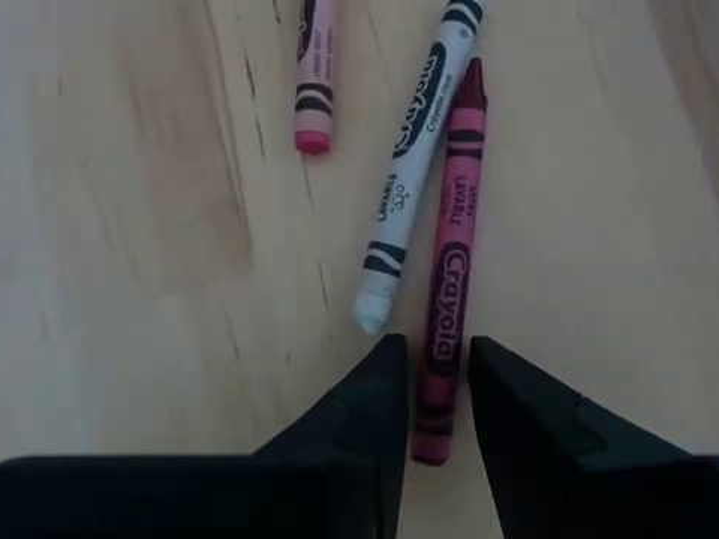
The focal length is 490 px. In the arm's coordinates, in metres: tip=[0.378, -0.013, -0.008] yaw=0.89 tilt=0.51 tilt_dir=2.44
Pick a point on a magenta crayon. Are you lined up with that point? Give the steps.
Magenta crayon: pixel (468, 122)
Going straight down, the gripper lands at: (444, 355)
Error right in the picture ≈ 0.005 m
Error up in the picture ≈ 0.052 m
Picture right, in the arm's axes = (cos(yaw), sin(yaw)) = (cos(0.89), sin(0.89)) = (0.629, 0.777)
Picture up, in the arm's axes = (-sin(yaw), cos(yaw)) = (-0.777, 0.629)
Move = error right · picture right + error up · picture up = 0.005 · (0.629, 0.777) + 0.052 · (-0.777, 0.629) = (-0.037, 0.037) m
Goal = tip + move = (0.378, -0.013) + (-0.037, 0.037) = (0.341, 0.024) m
Distance to move = √((-0.037)² + 0.037²) = 0.052 m
Lined up (within 0.02 m)? 0.052 ≥ 0.02, so no
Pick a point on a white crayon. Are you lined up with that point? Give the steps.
White crayon: pixel (450, 53)
Going straight down, the gripper lands at: (444, 355)
Error right in the picture ≈ 0.001 m
Error up in the picture ≈ 0.068 m
Picture right, in the arm's axes = (cos(yaw), sin(yaw)) = (cos(0.89), sin(0.89)) = (0.629, 0.777)
Picture up, in the arm's axes = (-sin(yaw), cos(yaw)) = (-0.777, 0.629)
Move = error right · picture right + error up · picture up = 0.001 · (0.629, 0.777) + 0.068 · (-0.777, 0.629) = (-0.052, 0.044) m
Goal = tip + move = (0.378, -0.013) + (-0.052, 0.044) = (0.326, 0.031) m
Distance to move = √((-0.052)² + 0.044²) = 0.068 m
Lined up (within 0.02 m)? 0.068 ≥ 0.02, so no
